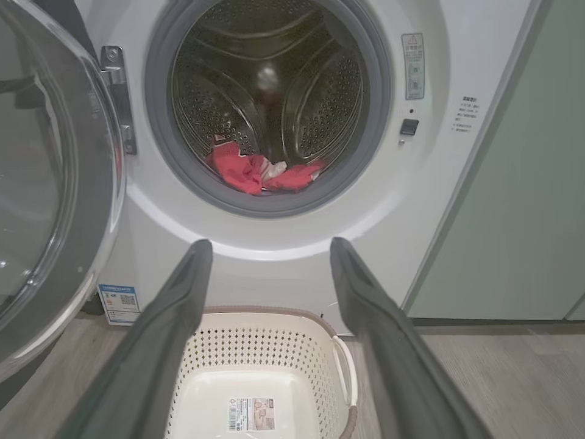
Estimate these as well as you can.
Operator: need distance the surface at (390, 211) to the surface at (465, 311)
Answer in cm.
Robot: 36.5 centimeters
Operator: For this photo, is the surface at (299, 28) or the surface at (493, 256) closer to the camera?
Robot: The surface at (299, 28)
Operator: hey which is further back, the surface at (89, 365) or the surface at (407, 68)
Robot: The surface at (89, 365)
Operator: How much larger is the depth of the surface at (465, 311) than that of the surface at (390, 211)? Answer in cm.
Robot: 17.6 centimeters
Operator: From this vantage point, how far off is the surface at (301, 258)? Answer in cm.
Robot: 54.8 centimeters
